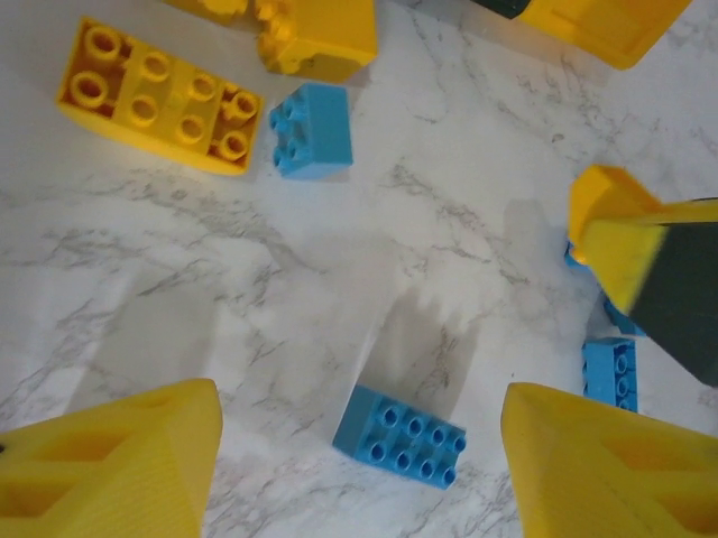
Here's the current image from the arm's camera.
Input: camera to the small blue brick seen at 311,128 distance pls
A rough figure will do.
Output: Approx. 17 cm.
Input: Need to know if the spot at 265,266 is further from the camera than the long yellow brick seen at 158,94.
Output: Yep.
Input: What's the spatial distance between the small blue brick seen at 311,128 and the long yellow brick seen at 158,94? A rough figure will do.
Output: Approx. 5 cm.
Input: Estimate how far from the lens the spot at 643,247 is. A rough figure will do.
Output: Approx. 15 cm.
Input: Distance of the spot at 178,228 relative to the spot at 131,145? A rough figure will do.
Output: Approx. 3 cm.
